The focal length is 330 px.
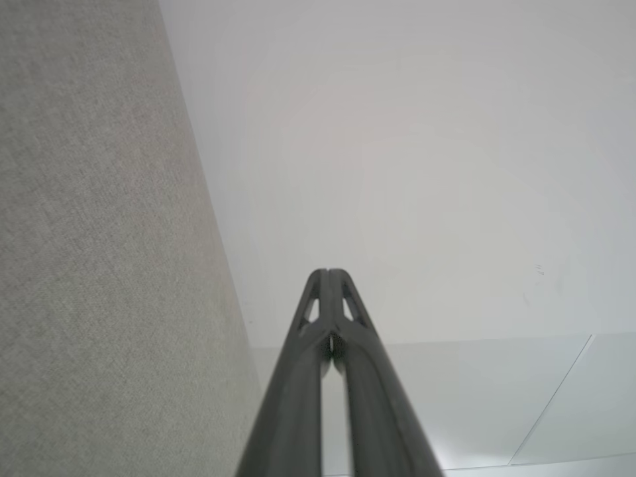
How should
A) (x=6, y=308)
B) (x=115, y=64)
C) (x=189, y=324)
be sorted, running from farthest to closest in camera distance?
(x=189, y=324) → (x=115, y=64) → (x=6, y=308)

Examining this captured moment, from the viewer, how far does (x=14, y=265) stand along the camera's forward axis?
150mm

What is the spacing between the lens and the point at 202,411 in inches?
13.97

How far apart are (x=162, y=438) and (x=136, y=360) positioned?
8.5cm

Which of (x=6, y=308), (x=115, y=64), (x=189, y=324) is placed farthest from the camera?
(x=189, y=324)

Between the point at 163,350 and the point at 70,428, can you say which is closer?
the point at 70,428

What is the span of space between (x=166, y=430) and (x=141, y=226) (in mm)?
175

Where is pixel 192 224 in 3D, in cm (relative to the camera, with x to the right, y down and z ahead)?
(-13.3, -1.5, 34.8)

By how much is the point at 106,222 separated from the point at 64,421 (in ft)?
0.377

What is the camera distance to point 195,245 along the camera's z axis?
35.2 cm

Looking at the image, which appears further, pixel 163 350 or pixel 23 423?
pixel 163 350

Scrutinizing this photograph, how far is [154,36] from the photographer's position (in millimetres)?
293

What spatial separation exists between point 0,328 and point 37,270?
1.19 inches

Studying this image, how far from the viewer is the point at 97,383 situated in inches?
7.95

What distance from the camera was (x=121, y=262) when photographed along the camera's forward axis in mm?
225

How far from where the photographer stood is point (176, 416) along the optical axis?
29.8 centimetres

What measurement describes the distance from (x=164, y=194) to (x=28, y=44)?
0.474ft

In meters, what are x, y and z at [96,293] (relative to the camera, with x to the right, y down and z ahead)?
(-0.135, 0.034, 0.201)

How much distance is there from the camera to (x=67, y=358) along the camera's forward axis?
18.0 centimetres

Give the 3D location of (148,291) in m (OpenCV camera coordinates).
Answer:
(-0.131, 0.041, 0.257)

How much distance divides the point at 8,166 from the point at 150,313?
143 millimetres

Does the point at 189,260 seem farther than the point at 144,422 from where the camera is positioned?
Yes

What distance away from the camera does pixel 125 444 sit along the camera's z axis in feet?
0.748
